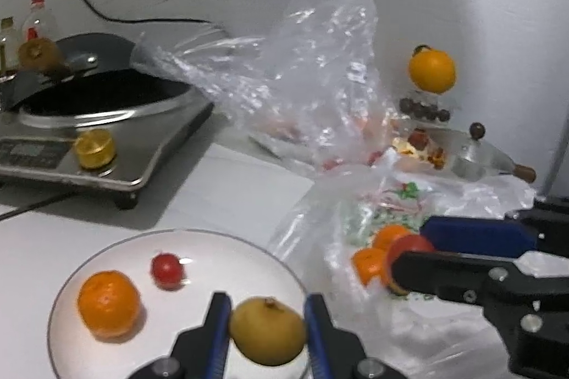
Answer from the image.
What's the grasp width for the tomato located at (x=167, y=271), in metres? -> Approximately 0.026 metres
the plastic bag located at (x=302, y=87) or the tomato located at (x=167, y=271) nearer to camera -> The tomato
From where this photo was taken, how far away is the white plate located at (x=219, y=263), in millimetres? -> Approximately 269 millimetres
